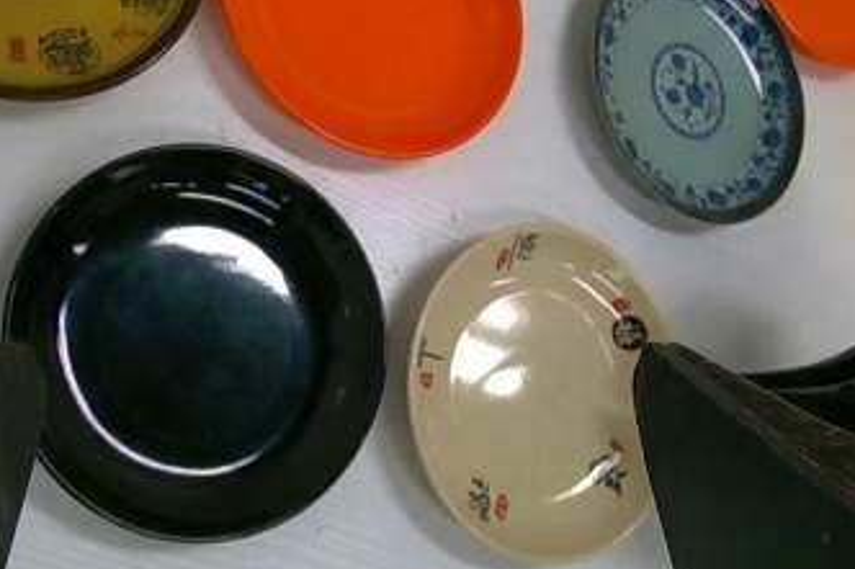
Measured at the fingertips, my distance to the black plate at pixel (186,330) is 25 cm.
